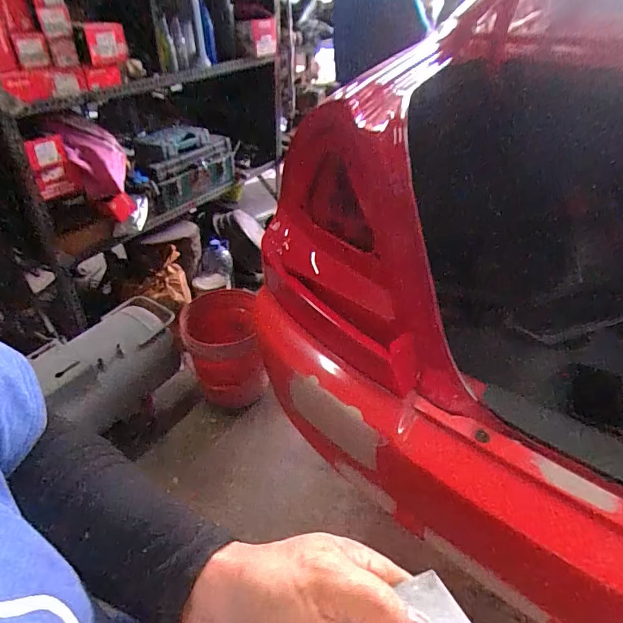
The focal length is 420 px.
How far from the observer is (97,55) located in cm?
132.4

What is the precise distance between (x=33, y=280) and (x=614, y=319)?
1.825 metres

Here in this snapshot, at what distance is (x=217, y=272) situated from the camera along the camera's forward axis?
200.7 cm

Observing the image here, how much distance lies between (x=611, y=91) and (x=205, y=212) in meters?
2.348

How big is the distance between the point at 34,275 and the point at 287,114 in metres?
1.608

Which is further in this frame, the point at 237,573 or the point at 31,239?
the point at 31,239

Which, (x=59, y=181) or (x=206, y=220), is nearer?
(x=59, y=181)

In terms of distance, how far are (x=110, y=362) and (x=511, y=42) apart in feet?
4.393

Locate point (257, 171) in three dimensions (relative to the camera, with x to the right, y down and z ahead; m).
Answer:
(-0.277, -0.725, 2.167)

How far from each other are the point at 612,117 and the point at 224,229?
1.902m

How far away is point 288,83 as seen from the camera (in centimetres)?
217.9

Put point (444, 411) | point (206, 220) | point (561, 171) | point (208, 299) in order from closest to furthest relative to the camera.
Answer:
point (444, 411) < point (561, 171) < point (208, 299) < point (206, 220)

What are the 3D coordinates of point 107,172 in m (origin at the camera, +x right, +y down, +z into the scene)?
(-0.726, -0.496, 1.489)

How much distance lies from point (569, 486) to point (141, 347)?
48.83 inches

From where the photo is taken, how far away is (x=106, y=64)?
1340 mm

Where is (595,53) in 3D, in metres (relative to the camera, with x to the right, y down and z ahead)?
(0.445, -0.405, 0.656)

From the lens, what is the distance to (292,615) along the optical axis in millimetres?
201

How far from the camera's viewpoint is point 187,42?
1.599 metres

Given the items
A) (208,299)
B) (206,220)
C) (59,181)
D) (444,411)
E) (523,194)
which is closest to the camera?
(444,411)

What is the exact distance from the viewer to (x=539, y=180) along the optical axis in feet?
2.726

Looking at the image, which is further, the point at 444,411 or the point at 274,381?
the point at 274,381

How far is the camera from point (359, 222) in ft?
2.164

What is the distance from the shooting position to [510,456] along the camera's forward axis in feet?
1.738
